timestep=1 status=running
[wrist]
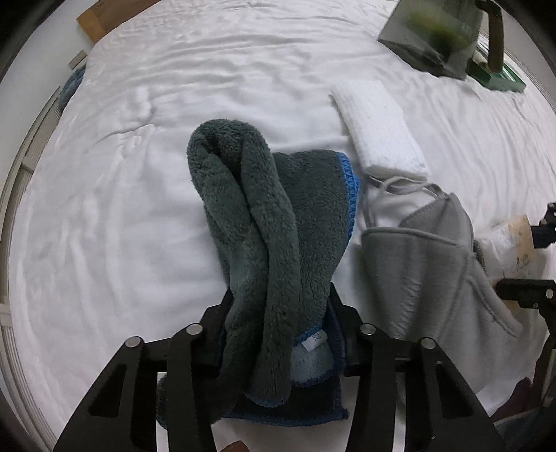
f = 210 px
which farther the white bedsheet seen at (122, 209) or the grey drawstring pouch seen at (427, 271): white bedsheet
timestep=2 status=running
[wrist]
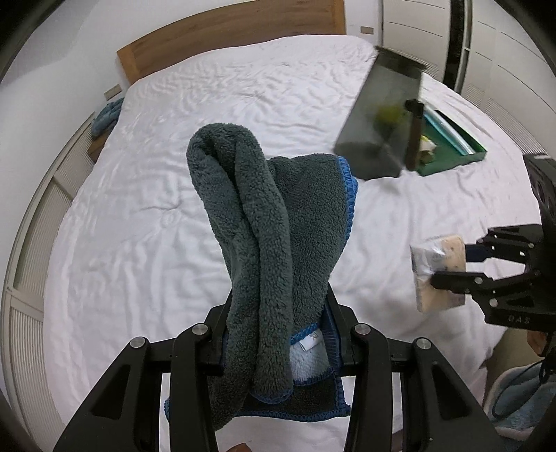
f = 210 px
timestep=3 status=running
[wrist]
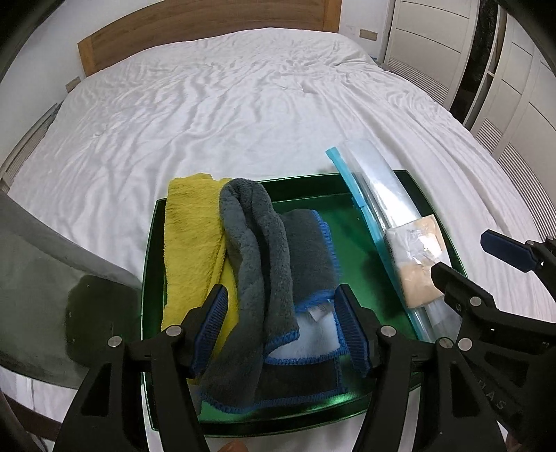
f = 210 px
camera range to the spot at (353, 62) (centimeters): 59.1
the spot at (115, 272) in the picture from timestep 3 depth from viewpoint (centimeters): 13.9
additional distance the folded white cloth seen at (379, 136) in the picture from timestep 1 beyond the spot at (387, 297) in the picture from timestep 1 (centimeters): 2.8
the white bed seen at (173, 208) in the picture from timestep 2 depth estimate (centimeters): 33.3
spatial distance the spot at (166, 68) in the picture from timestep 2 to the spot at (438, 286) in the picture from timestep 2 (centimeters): 150.2
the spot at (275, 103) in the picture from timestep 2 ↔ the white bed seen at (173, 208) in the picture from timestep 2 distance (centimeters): 38.7
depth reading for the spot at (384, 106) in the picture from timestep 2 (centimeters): 24.0
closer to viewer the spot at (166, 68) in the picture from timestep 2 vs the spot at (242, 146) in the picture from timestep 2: spot at (242, 146) in the picture from timestep 2
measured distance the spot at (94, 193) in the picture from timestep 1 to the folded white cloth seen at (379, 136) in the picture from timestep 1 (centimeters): 23.5
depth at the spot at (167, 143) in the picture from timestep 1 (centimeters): 14.3
